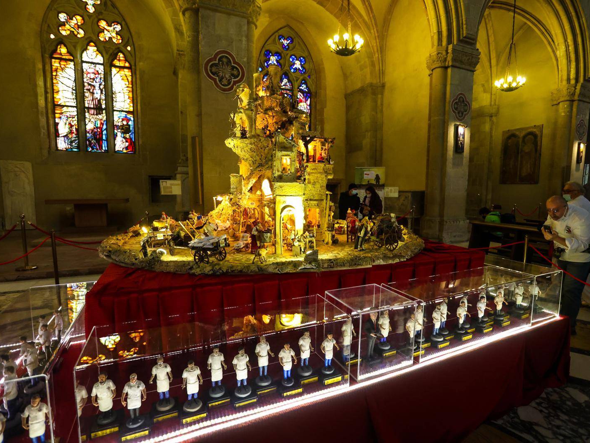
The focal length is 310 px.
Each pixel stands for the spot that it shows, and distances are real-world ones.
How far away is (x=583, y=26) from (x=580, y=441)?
17.6m

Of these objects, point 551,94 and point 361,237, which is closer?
point 361,237

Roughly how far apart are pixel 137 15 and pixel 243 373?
1581 cm

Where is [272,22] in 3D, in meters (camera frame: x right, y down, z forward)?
(-1.08, -9.68, 14.97)

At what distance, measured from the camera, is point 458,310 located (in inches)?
134

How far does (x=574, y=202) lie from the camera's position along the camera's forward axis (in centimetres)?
451

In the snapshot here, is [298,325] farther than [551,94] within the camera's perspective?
No

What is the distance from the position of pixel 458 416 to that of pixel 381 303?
1244 mm

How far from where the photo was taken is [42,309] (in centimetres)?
319

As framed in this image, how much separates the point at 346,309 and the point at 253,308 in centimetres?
89

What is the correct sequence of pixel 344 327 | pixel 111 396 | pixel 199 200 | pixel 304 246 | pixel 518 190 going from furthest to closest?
pixel 518 190
pixel 199 200
pixel 304 246
pixel 344 327
pixel 111 396

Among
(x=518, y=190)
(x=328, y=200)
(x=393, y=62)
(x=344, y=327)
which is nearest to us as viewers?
(x=344, y=327)

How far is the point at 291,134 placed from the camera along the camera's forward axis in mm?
5416

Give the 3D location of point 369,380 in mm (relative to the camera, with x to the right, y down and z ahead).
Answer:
(649, 1378, 2627)

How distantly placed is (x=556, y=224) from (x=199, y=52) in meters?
8.78

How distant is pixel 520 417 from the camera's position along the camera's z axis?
10.2 ft

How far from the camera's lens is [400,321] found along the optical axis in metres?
2.95

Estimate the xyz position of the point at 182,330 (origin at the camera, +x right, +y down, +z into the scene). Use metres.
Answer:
(-0.97, 0.94, 2.71)

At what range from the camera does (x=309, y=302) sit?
3.19 metres

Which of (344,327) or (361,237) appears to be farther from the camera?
(361,237)

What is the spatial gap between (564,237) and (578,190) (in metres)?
0.91

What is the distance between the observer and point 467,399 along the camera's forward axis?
2967 mm

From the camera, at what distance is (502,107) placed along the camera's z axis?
16.8 metres
